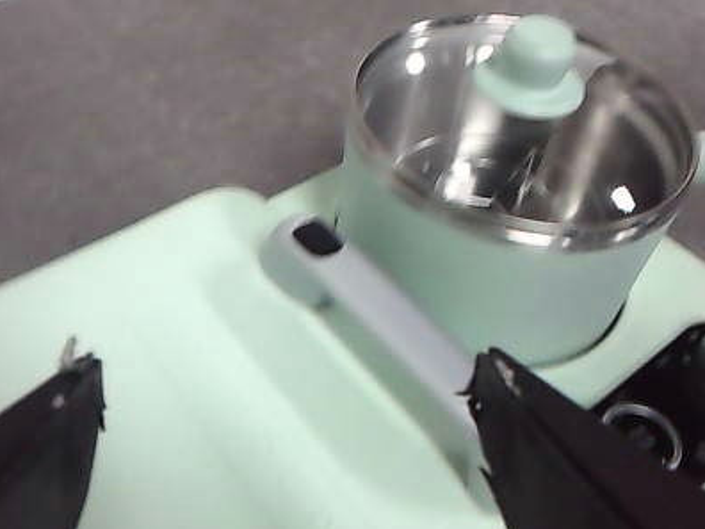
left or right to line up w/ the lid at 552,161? right
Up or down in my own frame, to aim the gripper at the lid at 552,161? down
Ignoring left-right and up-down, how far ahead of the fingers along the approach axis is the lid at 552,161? ~12.2 inches
